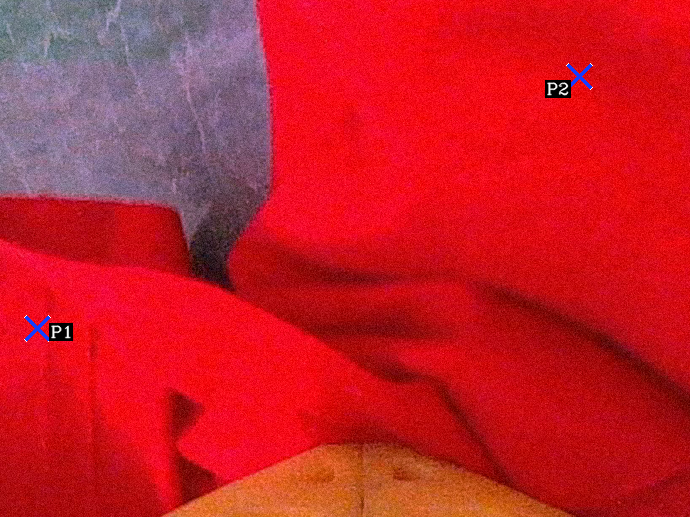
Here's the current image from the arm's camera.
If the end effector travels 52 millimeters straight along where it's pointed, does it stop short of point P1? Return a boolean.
false

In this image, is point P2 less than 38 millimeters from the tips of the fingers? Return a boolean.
false

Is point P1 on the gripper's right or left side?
left

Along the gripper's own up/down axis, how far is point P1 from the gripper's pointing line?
up by 9 millimeters

